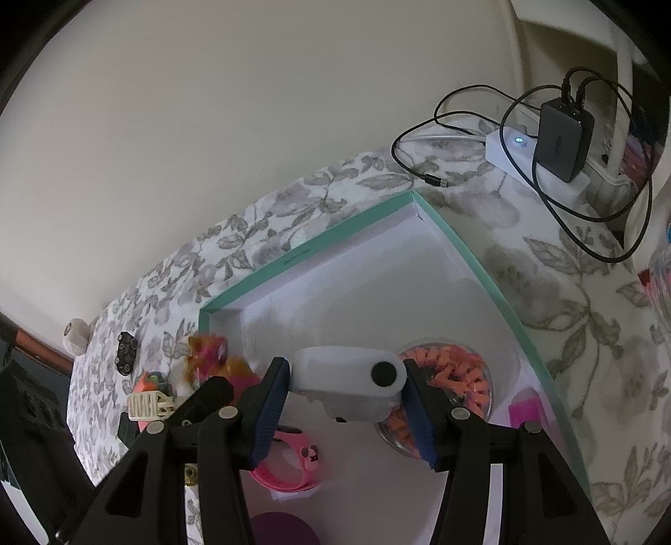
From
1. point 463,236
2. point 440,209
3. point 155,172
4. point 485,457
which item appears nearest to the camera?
point 485,457

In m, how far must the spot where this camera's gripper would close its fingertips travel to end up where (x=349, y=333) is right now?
0.06

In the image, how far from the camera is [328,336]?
19.2 centimetres

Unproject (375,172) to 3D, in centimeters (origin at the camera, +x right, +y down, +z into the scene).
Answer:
(4.0, -14.1, 27.1)

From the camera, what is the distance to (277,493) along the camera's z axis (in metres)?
0.14

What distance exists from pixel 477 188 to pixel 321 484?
0.911 feet

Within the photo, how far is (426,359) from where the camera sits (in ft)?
0.43

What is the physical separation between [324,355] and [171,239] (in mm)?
443

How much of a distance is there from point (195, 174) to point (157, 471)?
39.3 centimetres

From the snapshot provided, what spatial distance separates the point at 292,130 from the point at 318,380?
330 millimetres

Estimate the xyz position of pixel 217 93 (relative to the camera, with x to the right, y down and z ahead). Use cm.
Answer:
(-15.9, -26.1, 22.7)

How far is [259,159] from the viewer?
0.32 metres

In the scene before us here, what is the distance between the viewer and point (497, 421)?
120mm

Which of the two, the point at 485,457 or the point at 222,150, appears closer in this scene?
the point at 485,457

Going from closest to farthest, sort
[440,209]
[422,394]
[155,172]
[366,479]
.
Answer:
[422,394]
[366,479]
[440,209]
[155,172]

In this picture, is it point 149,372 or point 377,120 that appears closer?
point 149,372

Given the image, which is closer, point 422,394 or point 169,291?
point 422,394

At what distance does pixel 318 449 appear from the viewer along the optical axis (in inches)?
6.01

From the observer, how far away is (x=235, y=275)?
272 mm

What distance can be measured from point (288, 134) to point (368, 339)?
11.50 inches

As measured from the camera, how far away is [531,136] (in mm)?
235

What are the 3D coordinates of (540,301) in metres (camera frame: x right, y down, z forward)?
(0.141, 0.004, 0.141)

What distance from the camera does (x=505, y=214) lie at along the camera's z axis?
0.601 ft

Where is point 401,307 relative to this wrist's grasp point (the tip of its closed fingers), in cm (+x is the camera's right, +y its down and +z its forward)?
(4.2, -2.8, 5.1)

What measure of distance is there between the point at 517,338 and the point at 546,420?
5.6 cm

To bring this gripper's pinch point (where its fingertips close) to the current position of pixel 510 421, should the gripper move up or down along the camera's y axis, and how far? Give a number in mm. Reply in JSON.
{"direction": "down", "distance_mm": 36}

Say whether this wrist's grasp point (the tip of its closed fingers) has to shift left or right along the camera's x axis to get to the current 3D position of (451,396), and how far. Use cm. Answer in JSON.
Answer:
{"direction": "right", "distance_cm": 5.5}
